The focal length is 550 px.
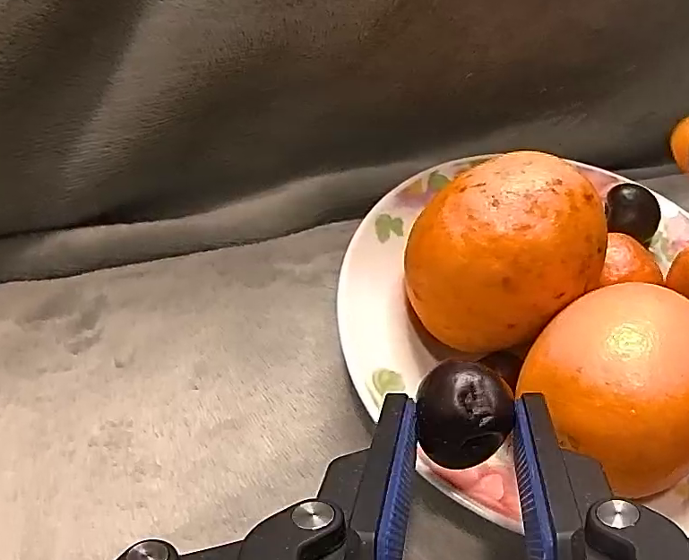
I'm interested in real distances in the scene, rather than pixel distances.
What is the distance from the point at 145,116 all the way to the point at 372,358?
122mm

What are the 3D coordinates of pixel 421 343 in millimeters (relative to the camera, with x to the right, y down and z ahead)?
(27, 22, 190)

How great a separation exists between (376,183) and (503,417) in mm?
164

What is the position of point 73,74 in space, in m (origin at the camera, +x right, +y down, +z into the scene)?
(-0.101, -0.071, 0.172)

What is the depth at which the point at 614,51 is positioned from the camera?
0.233 m

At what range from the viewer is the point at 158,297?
0.213 m

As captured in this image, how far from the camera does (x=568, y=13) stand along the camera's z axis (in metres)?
0.208

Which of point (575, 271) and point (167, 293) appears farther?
point (167, 293)

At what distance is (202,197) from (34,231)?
81 mm

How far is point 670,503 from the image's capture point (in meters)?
0.138

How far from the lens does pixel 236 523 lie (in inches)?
6.15

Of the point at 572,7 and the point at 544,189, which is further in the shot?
the point at 572,7

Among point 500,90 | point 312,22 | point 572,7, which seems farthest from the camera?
point 500,90

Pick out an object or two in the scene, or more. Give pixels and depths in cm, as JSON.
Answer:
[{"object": "floral plate", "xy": [357, 292], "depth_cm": 18.5}, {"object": "dark plum", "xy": [464, 413], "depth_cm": 11.2}]

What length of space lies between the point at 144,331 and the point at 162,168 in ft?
0.216

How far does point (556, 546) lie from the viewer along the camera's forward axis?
70 mm

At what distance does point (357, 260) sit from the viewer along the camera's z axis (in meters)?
0.194

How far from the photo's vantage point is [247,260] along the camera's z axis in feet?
0.756
